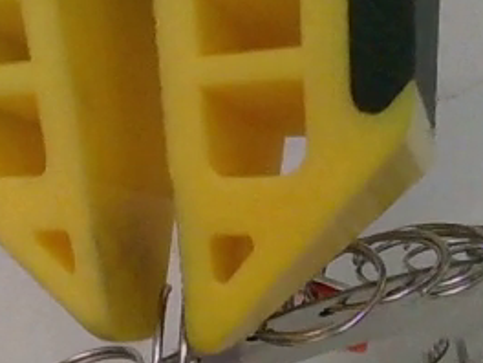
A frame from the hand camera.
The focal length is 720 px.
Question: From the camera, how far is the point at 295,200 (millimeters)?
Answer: I'd estimate 75 mm.

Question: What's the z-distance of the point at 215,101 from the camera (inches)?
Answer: It's 3.1 in away.

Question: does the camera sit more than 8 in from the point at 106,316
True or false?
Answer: False.

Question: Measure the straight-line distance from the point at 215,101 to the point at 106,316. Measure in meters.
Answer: That's roughly 0.030 m.

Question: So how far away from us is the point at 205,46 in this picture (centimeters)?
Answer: Its depth is about 7.6 cm.

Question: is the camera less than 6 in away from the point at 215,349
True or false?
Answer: True.

